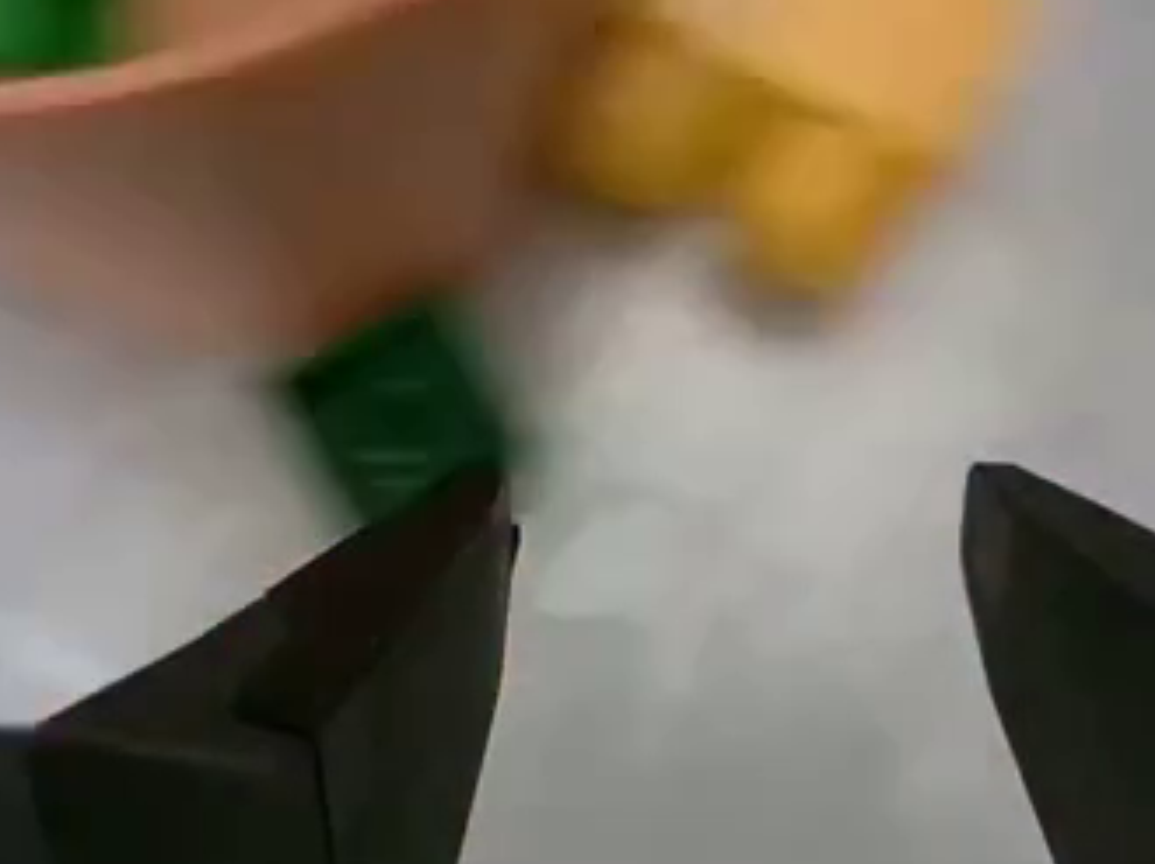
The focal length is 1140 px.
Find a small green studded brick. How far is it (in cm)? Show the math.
Pixel: (397, 407)
Edges: (315, 453), (486, 374)
Span in pixels = sqrt((486 - 315)^2 + (453 - 374)^2) = 188 px
Actual span: about 2.9 cm
Depth = focal length * actual span / span in pixels = 1140 * 2.9 / 188 = 17.6 cm
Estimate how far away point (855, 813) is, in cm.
18.5
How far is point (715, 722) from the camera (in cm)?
18.8
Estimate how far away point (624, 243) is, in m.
0.210
